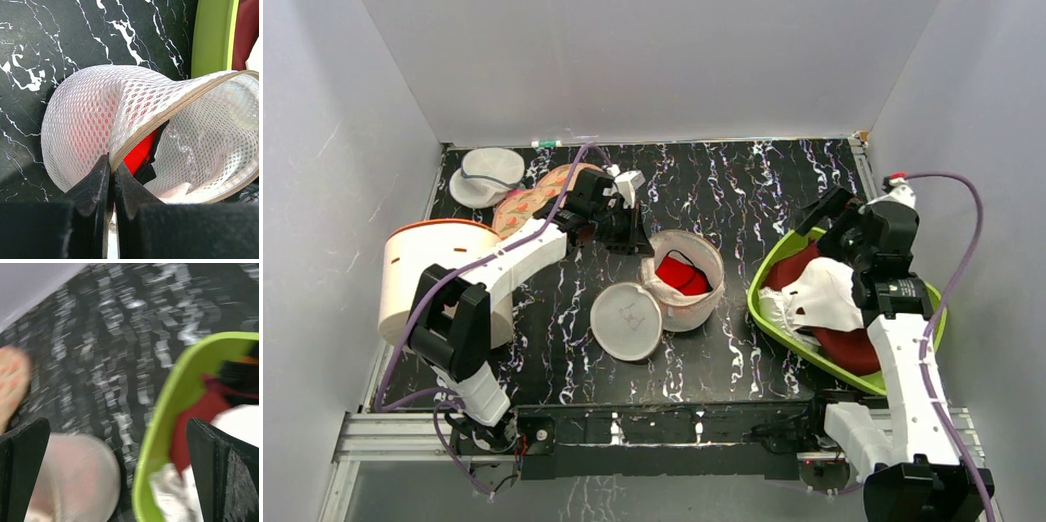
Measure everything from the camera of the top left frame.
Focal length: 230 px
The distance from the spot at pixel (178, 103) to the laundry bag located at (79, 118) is 8.5 centimeters.
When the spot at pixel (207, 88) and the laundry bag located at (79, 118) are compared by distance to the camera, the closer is the spot at pixel (207, 88).
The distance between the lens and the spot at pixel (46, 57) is 23.4 centimeters.
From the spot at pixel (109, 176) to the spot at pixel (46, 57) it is 17.4 centimeters.
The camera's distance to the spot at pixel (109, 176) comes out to 10.9 centimeters.
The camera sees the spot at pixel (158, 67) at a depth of 32.8 centimeters.
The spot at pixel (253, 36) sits 33.3 centimeters from the camera.
